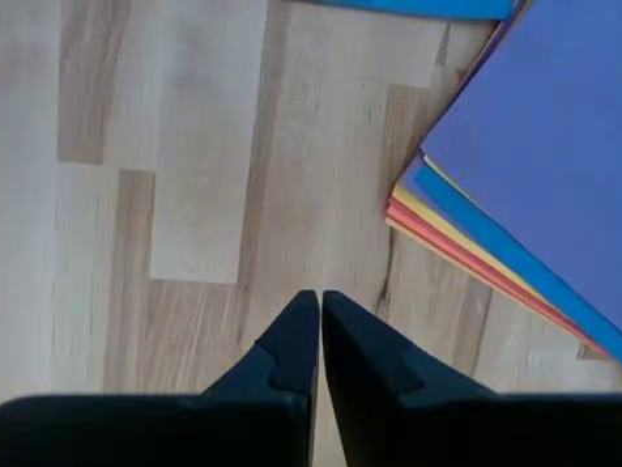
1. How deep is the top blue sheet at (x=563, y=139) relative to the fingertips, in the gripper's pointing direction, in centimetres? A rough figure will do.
~14 cm
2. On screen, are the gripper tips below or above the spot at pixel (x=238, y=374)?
above
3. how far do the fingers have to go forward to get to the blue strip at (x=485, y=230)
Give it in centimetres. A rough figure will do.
~13 cm
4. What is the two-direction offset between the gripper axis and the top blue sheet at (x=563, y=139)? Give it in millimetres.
right by 144 mm and up by 28 mm
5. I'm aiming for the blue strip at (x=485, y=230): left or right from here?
right
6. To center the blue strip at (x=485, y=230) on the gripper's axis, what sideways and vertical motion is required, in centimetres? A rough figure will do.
right by 10 cm and down by 2 cm
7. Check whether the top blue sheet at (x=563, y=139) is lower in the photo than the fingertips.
no
